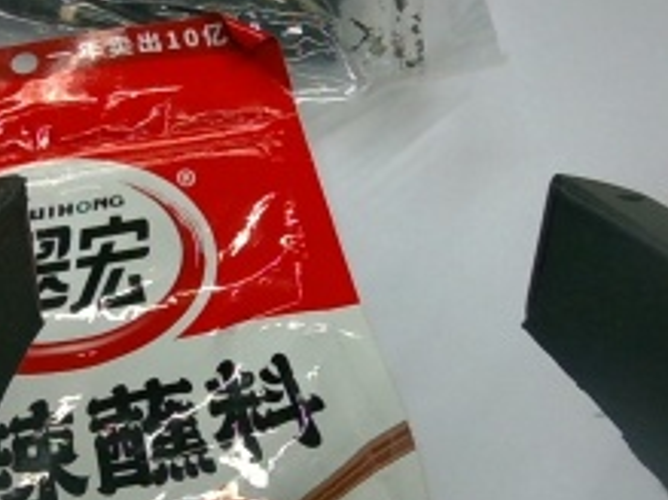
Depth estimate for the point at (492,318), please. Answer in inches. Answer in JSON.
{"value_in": 7.5}

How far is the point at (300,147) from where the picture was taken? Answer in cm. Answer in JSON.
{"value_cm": 20.3}

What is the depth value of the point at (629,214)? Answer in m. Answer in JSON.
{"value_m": 0.093}

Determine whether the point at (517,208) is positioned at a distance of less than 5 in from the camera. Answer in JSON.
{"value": false}

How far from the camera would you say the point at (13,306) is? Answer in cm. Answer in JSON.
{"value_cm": 9.0}

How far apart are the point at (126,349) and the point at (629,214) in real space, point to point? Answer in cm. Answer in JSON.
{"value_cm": 11.7}

